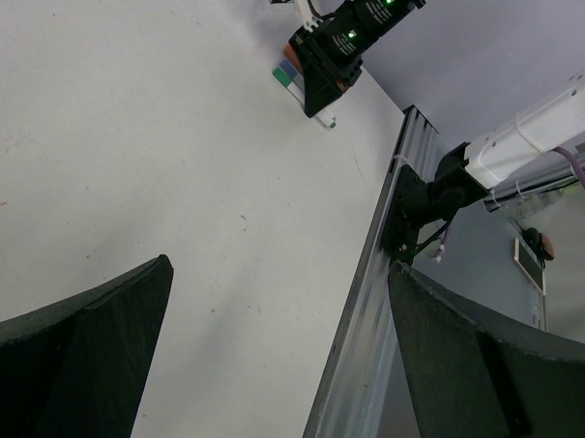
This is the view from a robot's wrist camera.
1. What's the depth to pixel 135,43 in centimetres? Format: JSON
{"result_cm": 43.0}
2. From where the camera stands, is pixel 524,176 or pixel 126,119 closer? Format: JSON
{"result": "pixel 126,119"}
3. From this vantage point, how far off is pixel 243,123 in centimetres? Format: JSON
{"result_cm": 49.2}
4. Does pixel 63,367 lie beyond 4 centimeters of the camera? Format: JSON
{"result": true}
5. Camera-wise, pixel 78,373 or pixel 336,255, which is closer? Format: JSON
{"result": "pixel 78,373"}
